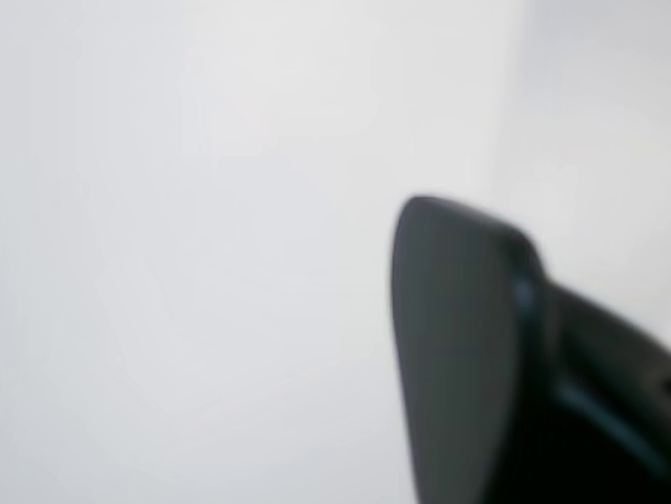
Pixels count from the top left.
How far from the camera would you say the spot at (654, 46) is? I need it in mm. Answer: 323 mm.
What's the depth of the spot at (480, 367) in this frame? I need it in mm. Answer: 87 mm.
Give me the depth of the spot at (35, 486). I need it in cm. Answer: 18.8 cm.
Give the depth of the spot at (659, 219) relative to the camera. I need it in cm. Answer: 31.3 cm.
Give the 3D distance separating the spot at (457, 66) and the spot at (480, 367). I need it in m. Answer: 0.198 m.
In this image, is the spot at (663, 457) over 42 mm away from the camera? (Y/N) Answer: Y.
